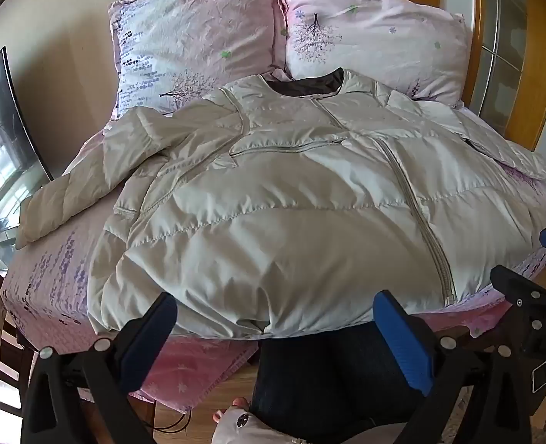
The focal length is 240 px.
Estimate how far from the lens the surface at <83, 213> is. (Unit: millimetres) approx. 271 mm
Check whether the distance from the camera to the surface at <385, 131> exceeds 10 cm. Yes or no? yes
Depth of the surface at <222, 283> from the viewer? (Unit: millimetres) approx. 129 mm
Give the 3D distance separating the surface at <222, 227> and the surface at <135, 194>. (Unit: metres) approx. 0.139 m
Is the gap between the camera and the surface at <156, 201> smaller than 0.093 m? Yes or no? no
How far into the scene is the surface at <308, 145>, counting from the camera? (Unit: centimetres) approx. 24.7 cm
